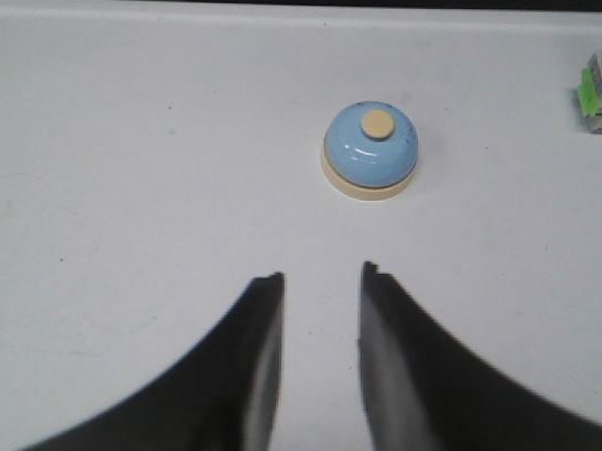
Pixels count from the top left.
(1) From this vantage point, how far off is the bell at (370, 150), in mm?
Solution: 324
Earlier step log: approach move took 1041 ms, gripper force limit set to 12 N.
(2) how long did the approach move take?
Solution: The approach move took 1041 ms.
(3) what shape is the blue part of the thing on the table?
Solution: It's a rounded dome.
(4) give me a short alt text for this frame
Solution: A gripper reaches over a white surface with a small blue domed object on it.
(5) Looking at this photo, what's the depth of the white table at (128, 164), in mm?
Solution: 356
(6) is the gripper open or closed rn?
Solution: The gripper is open, with a gap between its fingers.
